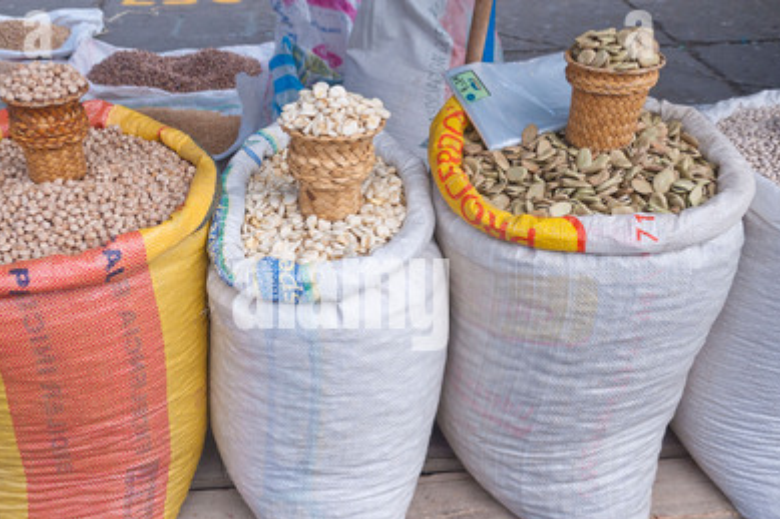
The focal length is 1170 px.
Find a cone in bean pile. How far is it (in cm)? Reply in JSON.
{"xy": [331, 147], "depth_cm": 140.7}
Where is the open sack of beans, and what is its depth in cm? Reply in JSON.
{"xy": [578, 307], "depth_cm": 138.4}
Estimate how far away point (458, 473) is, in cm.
165.1
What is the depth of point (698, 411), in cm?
162.3
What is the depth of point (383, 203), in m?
1.517
